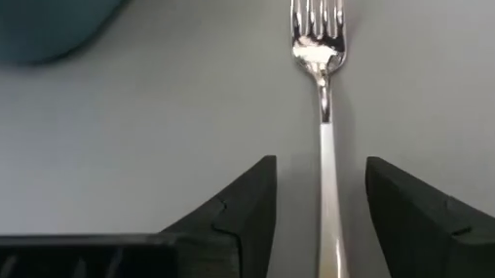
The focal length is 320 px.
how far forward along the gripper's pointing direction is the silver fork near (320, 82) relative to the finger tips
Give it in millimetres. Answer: about 30 mm
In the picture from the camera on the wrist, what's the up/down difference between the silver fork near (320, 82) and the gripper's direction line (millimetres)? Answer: up: 23 mm
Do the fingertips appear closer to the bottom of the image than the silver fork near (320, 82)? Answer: yes
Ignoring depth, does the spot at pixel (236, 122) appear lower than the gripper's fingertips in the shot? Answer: no
